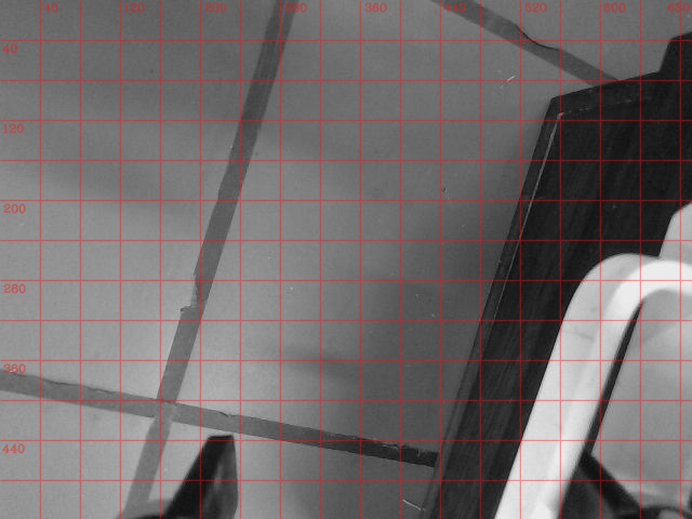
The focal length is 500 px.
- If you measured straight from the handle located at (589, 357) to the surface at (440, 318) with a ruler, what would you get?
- 14.5 centimetres
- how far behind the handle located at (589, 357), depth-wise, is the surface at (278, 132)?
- 10.3 centimetres
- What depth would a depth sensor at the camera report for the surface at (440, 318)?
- 28.7 centimetres
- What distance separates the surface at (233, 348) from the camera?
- 25.7 centimetres
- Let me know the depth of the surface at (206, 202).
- 24.2 centimetres
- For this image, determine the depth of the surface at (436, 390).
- 29.4 centimetres
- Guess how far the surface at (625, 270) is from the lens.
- 14.8 centimetres
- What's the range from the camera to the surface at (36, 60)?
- 21.3 centimetres
